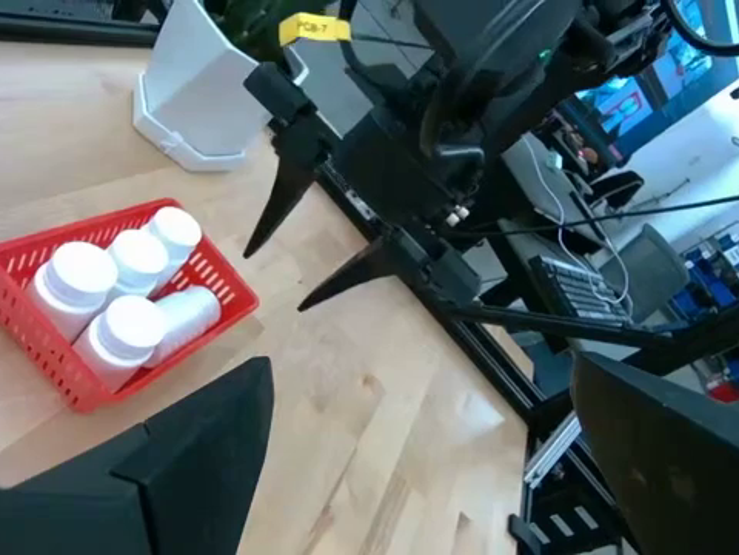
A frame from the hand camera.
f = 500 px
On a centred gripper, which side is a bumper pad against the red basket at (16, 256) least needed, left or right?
right
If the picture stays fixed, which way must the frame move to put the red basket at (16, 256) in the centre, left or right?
left
